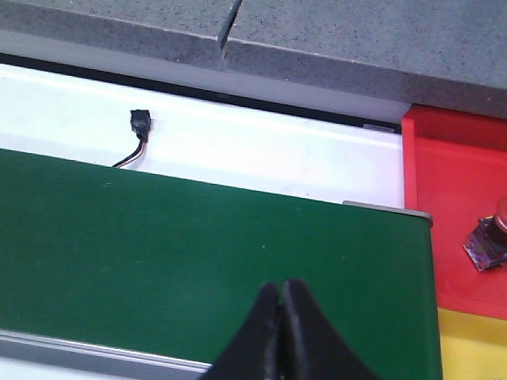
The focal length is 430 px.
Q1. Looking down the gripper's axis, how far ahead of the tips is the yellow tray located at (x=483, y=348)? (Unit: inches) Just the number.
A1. 8.3

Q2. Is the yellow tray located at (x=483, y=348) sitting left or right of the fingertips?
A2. right

